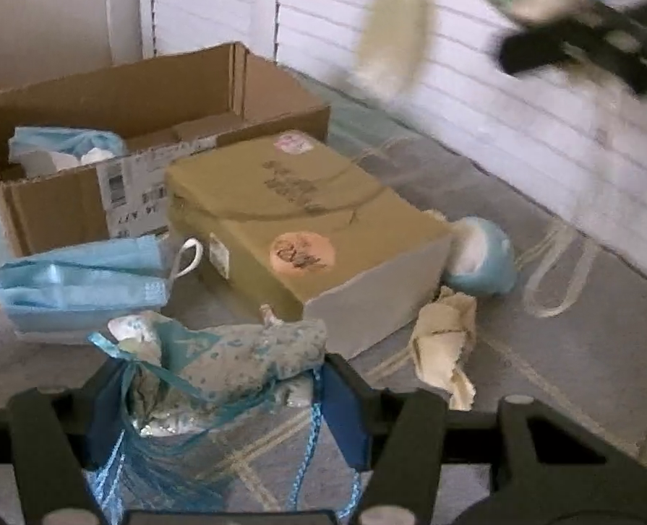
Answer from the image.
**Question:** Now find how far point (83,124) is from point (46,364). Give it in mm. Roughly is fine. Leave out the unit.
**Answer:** 207

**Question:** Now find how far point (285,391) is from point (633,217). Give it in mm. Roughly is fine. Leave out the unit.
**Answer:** 336

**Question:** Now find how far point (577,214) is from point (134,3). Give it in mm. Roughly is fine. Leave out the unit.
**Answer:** 879

